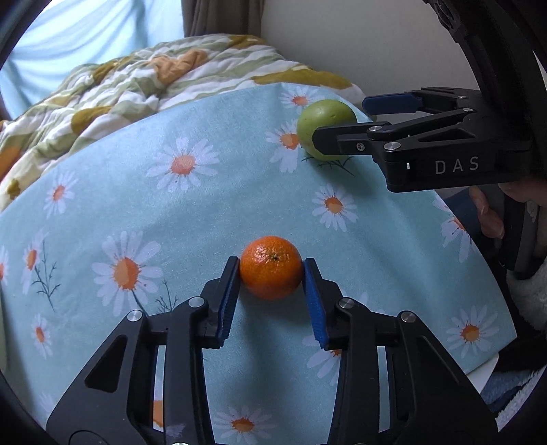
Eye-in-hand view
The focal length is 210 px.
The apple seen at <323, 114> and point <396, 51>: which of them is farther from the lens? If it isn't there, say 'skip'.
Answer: point <396, 51>
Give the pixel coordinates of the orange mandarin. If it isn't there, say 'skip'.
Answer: <271, 266>
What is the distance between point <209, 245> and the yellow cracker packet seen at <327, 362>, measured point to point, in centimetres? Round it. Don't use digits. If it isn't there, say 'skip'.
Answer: skip
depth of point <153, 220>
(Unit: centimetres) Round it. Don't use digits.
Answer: fourteen centimetres
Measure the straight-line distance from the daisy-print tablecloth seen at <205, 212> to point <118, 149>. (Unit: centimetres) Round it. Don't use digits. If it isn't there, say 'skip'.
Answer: twelve centimetres
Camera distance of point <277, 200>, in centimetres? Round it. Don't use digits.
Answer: sixteen centimetres
